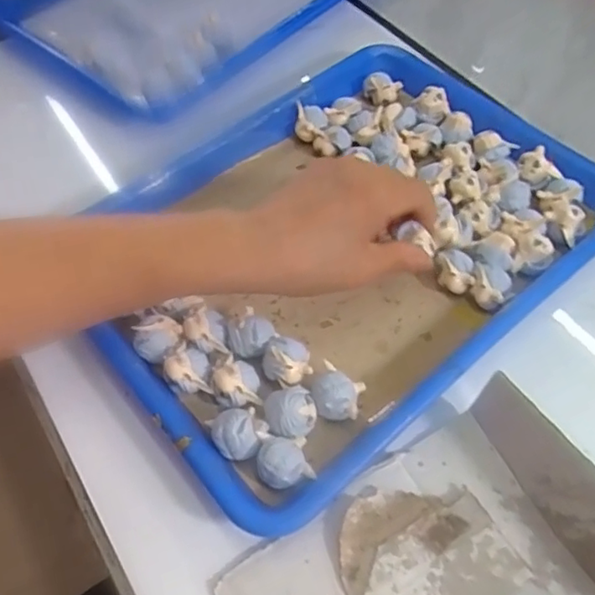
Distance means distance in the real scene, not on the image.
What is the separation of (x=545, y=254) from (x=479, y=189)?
0.07m

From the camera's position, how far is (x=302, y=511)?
0.965 ft

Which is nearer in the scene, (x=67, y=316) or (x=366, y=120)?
(x=67, y=316)

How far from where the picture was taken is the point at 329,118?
18.21 inches

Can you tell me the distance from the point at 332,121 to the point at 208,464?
0.28 metres

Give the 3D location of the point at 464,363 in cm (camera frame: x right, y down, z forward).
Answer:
(9.3, 3.6, 33.1)

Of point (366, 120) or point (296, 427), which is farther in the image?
point (366, 120)

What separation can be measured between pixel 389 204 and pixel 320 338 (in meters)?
0.10

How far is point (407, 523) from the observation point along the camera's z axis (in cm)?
30.6

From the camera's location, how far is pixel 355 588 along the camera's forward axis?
290 mm

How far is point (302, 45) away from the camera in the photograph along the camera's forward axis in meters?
0.55

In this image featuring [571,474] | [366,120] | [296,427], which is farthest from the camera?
[366,120]

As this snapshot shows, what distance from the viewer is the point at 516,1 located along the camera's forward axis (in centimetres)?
58.6

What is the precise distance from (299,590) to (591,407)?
0.19 m

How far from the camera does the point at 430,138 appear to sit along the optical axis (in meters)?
0.44

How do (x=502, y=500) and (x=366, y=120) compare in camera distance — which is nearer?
(x=502, y=500)

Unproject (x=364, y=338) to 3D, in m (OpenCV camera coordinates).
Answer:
(0.042, 0.025, 0.371)

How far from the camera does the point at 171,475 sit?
0.32 meters

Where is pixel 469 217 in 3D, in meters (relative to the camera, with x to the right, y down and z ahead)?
(0.115, -0.053, 0.399)

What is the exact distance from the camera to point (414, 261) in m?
0.35

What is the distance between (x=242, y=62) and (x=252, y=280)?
0.972ft

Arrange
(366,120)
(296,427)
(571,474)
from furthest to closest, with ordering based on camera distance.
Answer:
(366,120), (296,427), (571,474)

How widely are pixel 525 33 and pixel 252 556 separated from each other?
511 mm
